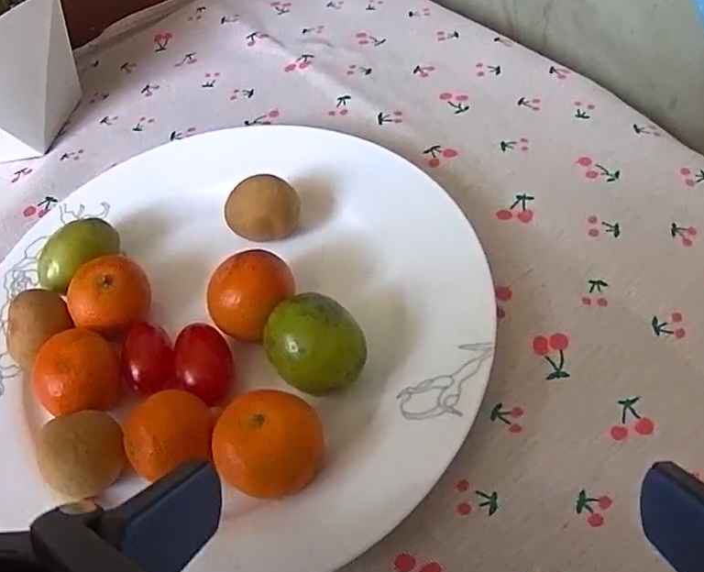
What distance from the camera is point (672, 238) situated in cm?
24.6

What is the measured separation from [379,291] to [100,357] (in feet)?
0.330

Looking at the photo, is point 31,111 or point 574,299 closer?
point 574,299

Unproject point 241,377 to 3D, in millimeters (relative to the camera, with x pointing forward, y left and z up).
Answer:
(227, 37, -30)

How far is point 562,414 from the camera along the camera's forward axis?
211 mm

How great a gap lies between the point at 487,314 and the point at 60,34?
0.884ft

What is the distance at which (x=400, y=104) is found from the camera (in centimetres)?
32.0

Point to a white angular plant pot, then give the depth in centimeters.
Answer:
[0, 77], 30.4 centimeters

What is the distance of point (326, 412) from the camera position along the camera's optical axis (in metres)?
0.216

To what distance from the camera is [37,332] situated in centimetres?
22.8

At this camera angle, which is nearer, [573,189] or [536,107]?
[573,189]

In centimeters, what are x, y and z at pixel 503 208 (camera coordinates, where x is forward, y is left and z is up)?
(26.9, -6.0, 3.1)

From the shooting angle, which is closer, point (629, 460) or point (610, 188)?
point (629, 460)

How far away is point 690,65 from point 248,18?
0.260m

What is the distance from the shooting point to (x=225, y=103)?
347mm

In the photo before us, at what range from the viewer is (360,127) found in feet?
1.027

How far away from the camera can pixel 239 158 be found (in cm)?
29.3

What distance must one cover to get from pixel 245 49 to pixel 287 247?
17.0 cm

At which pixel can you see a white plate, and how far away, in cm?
[403,205], 26.0 cm
